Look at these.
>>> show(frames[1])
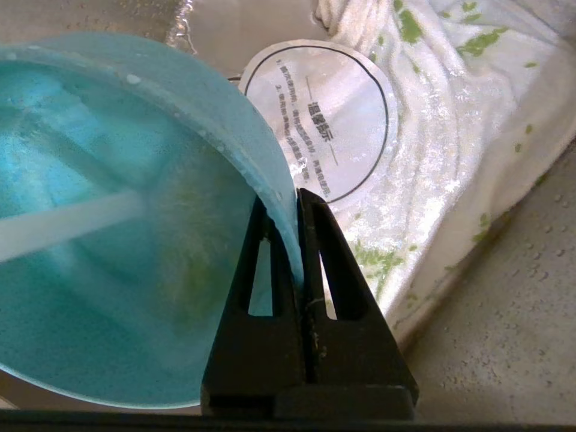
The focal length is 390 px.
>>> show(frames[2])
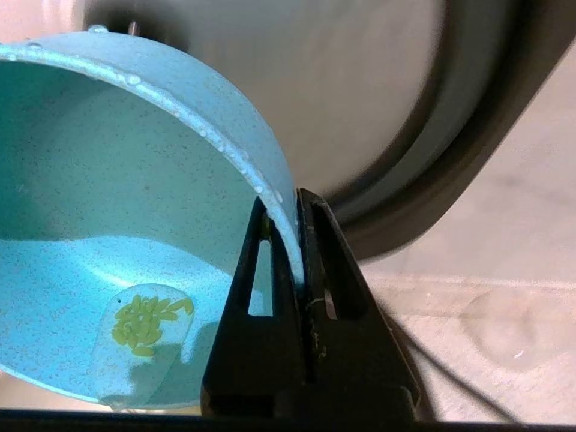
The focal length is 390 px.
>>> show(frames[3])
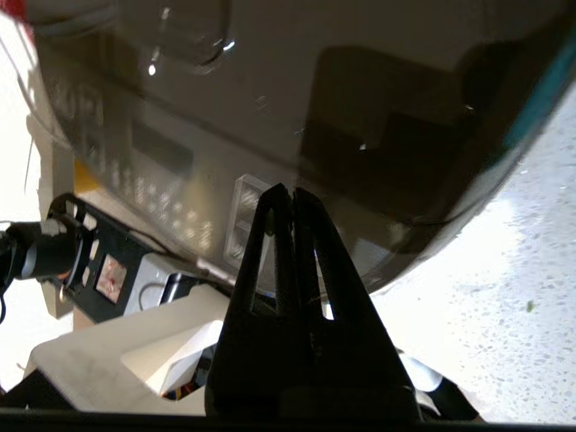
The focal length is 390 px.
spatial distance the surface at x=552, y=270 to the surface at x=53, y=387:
35.3 cm
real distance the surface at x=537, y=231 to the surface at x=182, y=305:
32.1 cm
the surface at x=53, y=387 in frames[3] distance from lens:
23.7 cm
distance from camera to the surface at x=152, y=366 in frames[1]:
16.0 cm
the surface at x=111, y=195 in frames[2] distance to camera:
16.8 cm
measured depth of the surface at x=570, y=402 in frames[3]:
30.3 cm
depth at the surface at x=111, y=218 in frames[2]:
17.5 cm
